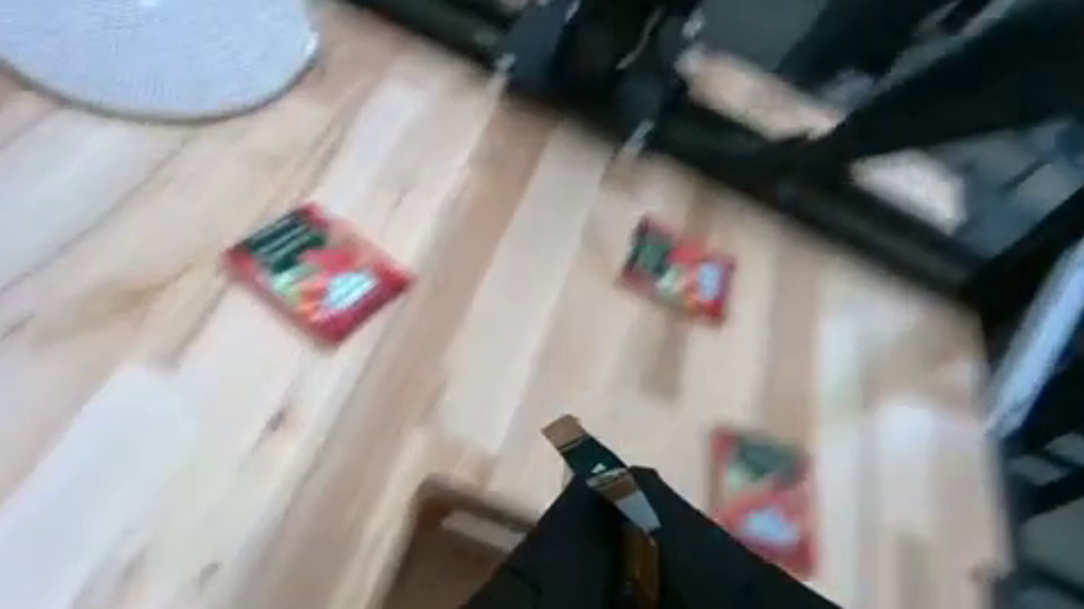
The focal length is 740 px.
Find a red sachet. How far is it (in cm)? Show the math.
Pixel: (326, 278)
Edge pixels: (265, 227), (370, 314)
Size in pixels = sqrt((370 - 265)^2 + (314 - 227)^2) = 136 px
True size ≈ 7.4 cm
Depth = focal length * true size / size in pixels = 740 * 7.4 / 136 = 40.3 cm
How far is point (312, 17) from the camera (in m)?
0.502
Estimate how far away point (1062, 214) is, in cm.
51.9
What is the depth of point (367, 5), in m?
0.527
